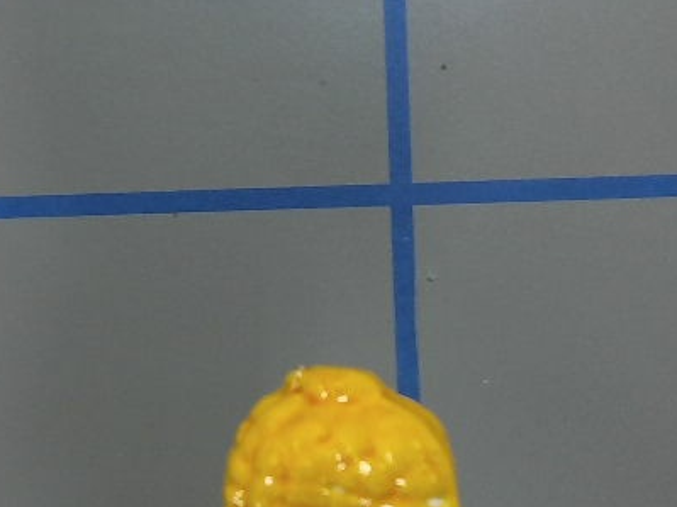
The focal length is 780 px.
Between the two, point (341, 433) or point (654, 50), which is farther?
point (654, 50)

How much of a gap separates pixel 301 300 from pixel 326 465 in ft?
0.70

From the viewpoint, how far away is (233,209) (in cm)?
35.3

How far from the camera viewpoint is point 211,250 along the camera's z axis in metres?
0.35

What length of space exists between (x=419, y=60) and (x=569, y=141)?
76 millimetres

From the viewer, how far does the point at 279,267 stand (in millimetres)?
353

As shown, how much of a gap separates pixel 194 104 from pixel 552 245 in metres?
0.17

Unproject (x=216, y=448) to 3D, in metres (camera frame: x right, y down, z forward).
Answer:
(-0.055, 0.088, 0.353)

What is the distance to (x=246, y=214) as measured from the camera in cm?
35.3

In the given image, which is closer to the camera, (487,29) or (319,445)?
(319,445)

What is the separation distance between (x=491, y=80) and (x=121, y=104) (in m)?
0.17

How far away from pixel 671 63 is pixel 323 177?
163mm

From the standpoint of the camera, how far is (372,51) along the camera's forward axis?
0.35 meters

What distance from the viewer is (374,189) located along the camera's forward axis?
1.162 ft

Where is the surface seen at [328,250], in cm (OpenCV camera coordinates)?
(-0.5, -0.2, 35.4)

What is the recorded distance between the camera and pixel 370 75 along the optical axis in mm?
354

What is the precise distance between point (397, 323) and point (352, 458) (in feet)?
0.70

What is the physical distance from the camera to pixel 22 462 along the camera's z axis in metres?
0.35

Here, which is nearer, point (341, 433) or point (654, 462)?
point (341, 433)

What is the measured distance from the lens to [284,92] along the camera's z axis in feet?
1.16

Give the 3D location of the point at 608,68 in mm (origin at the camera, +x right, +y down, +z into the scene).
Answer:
(120, -83, 358)
